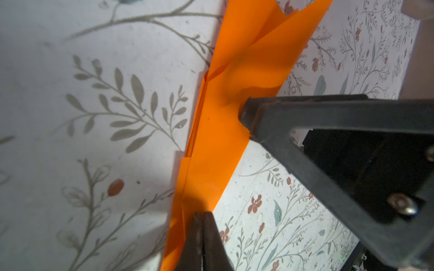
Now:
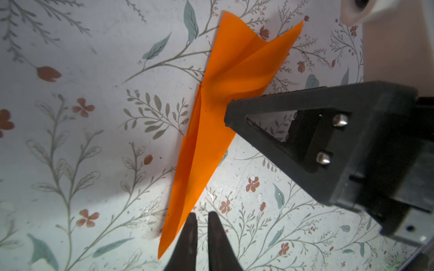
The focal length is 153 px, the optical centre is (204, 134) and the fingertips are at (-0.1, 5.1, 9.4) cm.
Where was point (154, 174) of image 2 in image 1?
[127, 210]
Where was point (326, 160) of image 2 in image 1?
[411, 209]
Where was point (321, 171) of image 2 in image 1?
[400, 224]
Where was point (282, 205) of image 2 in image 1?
[279, 222]
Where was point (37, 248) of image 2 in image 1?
out of view
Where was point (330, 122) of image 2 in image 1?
[420, 153]
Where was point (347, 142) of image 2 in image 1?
out of view
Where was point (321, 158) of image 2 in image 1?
[400, 203]
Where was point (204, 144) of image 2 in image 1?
[206, 159]
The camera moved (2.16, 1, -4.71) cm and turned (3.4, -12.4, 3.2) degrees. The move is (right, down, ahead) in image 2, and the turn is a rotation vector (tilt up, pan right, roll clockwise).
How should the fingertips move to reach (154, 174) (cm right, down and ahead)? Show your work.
Same point in image 1: (127, 210)
Lens distortion: small
Corrected for the turn = (127, 210) rotated by (-3.4, 12.4, -3.2) degrees = (168, 218)
Shift in y = 218 - 174 = 44 px
Pixels from centre = 218 - 134 = 84 px
Depth = (focal length × move down - pixels from centre × move ahead) / shift = (153 × 1 - 84 × (-4.71)) / 44 = (153 - (-395.64)) / 44 = 548.64 / 44 = 12.5 cm
Right of the camera ≈ -4.0 cm
Down from the camera ≈ 3.1 cm
Offset = (right, down, depth) - fingertips = (-4.0, 3.1, 12.5) - (-0.1, 5.1, 9.4) = (-3.9, -2.0, 3.1) cm
If I closed now, would that point be between the fingertips? no
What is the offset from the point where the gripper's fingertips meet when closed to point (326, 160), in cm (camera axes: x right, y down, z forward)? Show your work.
Same point in image 1: (411, 209)
Lens distortion: small
Corrected for the turn = (411, 209) rotated by (-3.4, 12.4, -3.2) degrees = (568, 241)
Shift in x = 568 - 326 = 242 px
Pixels from centre = 568 - 204 = 364 px
Depth = (focal length × move right - pixels from centre × move ahead) / shift = (153 × 2.16 - 364 × (-4.71)) / 242 = (330.48 - (-1714.44)) / 242 = 2044.92 / 242 = 8.5 cm
Right of the camera ≈ 6.9 cm
Down from the camera ≈ 1.3 cm
Offset = (right, down, depth) - fingertips = (6.9, 1.3, 8.5) - (-0.1, 5.1, 9.4) = (7.0, -3.8, -0.9) cm
If I closed now, would that point be between the fingertips? no
